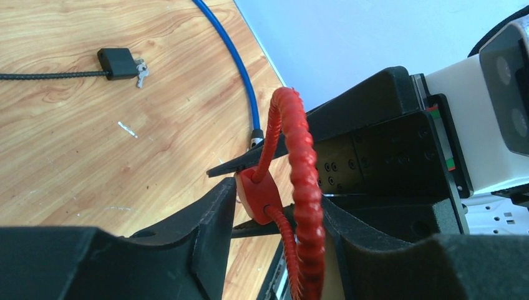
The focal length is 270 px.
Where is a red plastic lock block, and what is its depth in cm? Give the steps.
Location: (257, 194)
Opposite edges: (250, 168), (268, 222)
Size in the image = sqrt((268 - 250)^2 + (222 - 168)^2) = 57 px
Physical size ≈ 3.3 cm
Distance = focal length * physical size / size in the image = 270 * 3.3 / 57 = 15.6 cm
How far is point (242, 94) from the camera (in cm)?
49.9
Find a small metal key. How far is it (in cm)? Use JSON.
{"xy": [142, 68], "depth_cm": 34.0}
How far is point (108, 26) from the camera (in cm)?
32.5
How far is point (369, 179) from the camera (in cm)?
15.4
